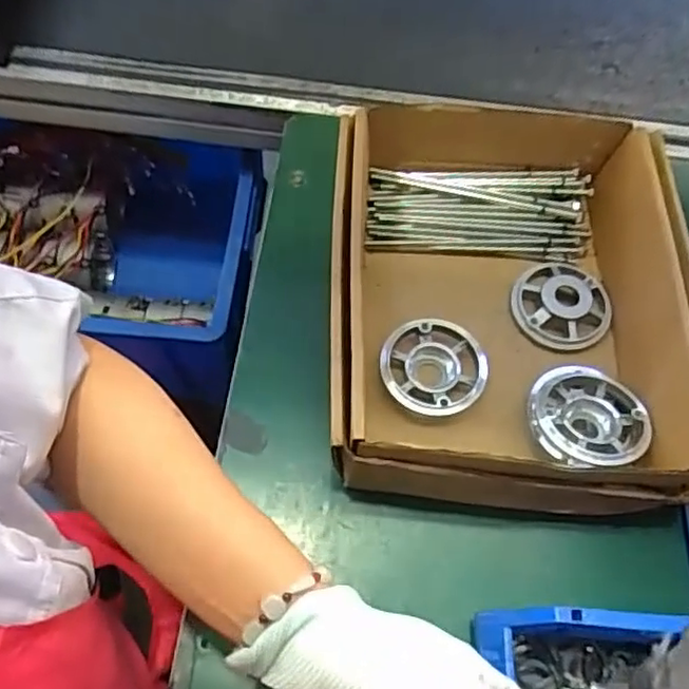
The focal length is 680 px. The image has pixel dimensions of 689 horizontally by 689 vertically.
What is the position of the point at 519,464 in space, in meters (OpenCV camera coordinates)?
(0.110, 0.078, 0.433)

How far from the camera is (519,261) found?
58.8 centimetres

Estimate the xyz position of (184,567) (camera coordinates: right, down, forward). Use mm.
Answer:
(-81, 112, 328)

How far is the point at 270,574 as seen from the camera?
0.319m

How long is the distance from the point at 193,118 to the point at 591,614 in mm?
572

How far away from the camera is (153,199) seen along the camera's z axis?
36.03 inches

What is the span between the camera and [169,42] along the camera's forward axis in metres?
0.985

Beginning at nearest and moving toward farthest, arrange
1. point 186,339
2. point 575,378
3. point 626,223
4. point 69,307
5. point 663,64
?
1. point 69,307
2. point 575,378
3. point 626,223
4. point 186,339
5. point 663,64

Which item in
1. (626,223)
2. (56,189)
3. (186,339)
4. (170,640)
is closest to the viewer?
(170,640)

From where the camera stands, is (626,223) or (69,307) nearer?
(69,307)

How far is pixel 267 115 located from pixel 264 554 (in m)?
0.485

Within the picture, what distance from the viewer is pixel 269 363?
0.543 meters

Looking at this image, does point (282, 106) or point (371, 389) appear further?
point (282, 106)

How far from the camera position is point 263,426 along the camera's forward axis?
53.0 cm

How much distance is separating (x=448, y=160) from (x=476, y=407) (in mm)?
224

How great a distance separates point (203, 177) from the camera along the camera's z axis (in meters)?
0.923

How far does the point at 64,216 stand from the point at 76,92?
196mm

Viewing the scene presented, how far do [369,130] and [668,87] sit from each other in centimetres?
35.5

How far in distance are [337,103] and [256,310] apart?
0.248 meters

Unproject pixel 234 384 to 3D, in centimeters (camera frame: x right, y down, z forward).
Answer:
(-9.0, 3.4, 54.4)

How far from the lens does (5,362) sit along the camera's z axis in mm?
303

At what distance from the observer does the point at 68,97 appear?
2.267 feet

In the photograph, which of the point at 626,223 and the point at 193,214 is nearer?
the point at 626,223
